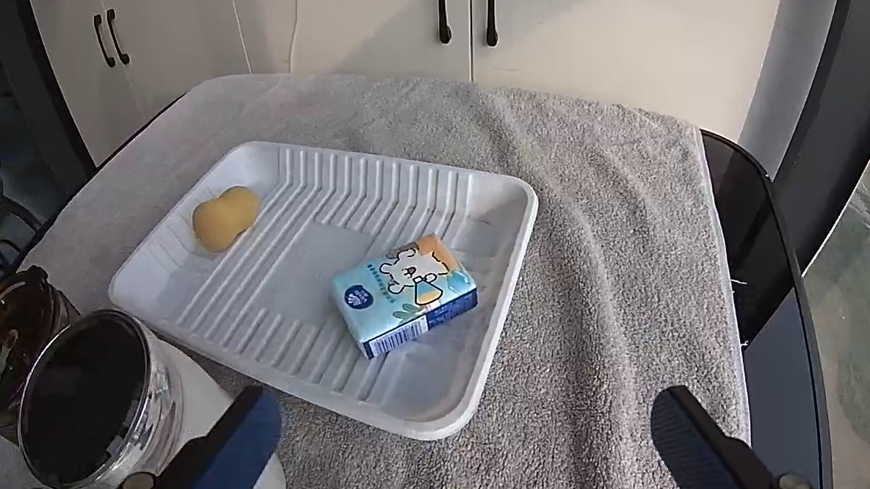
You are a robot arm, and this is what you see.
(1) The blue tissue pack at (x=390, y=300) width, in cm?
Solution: About 7.4 centimeters, judging by the image.
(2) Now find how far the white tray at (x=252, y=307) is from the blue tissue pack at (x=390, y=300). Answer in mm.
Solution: 109 millimeters or so.
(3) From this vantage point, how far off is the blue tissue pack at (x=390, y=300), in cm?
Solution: Its depth is about 24.9 centimeters.
